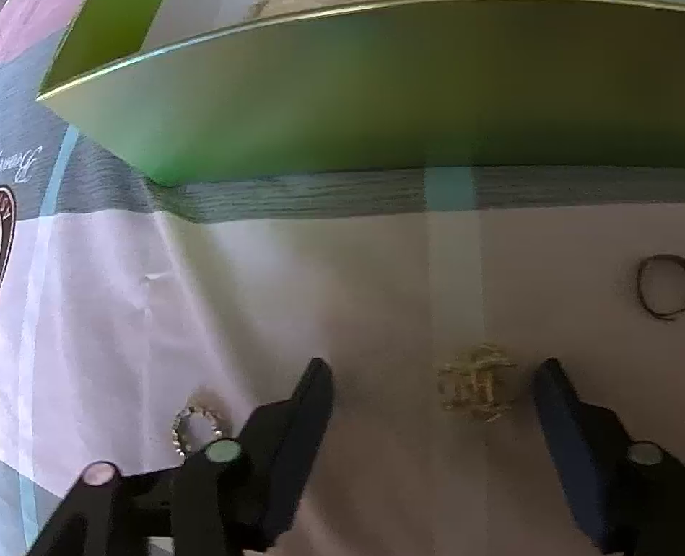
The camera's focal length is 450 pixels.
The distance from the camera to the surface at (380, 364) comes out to 0.13 meters.
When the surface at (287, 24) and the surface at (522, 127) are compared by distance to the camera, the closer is the surface at (287, 24).
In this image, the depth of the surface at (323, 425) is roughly 0.11 meters.
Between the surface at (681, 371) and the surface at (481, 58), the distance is 0.10 meters.
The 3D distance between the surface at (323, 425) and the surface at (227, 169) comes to 0.09 meters.
